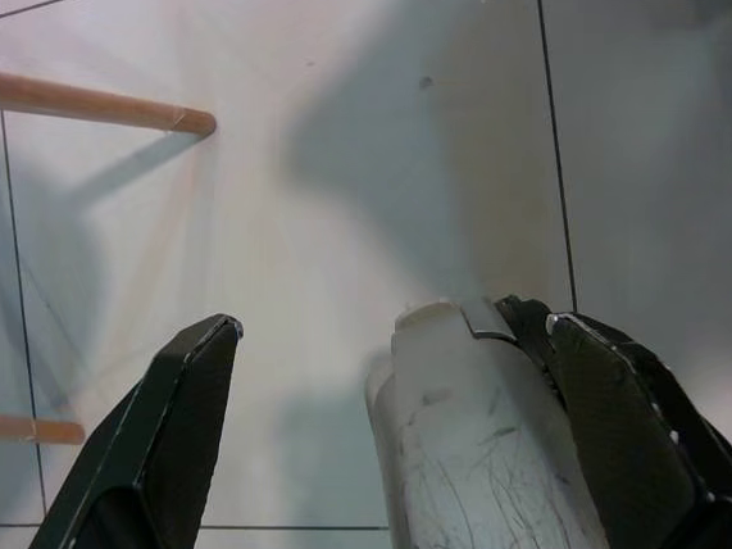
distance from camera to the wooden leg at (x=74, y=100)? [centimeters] 40.5
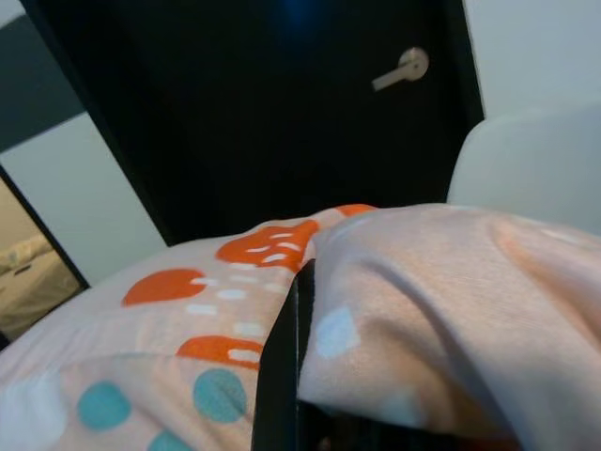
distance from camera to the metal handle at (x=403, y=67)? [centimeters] 86.7
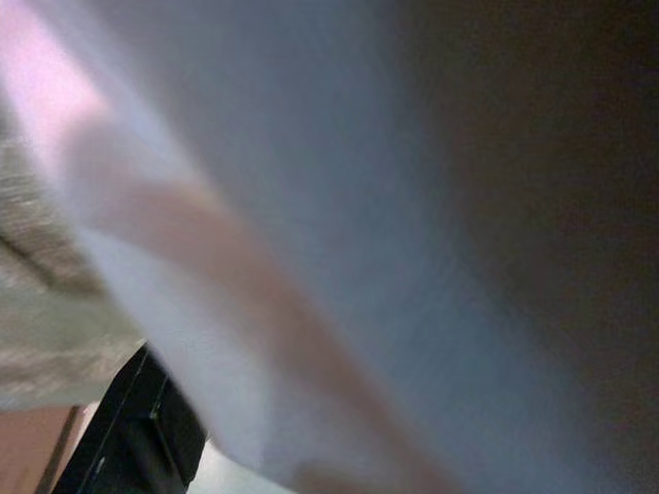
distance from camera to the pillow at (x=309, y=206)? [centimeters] 5.6
